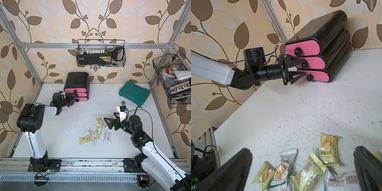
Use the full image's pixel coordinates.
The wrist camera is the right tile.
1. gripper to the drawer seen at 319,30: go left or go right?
From the hand's current position, the drawer seen at 319,30 is to the right.
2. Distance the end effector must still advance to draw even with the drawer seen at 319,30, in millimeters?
The gripper's remaining advance to be level with the drawer seen at 319,30 is 356 millimeters.
